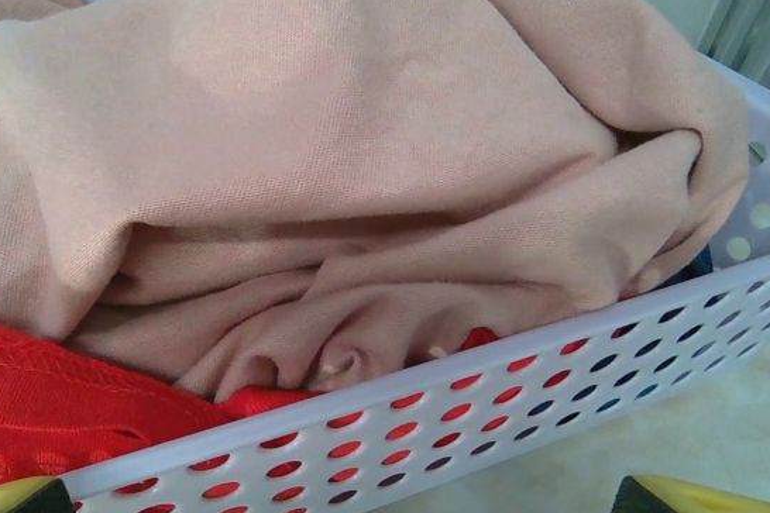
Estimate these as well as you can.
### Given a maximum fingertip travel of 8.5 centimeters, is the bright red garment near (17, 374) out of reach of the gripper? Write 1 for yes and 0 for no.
0

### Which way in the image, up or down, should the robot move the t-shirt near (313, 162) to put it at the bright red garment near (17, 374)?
Down.

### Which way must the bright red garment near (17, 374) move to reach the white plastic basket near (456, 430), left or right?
Right.

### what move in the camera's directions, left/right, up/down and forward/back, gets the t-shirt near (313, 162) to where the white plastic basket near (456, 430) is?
3.6 centimeters to the right, then 6.2 centimeters down, then 3.6 centimeters forward.

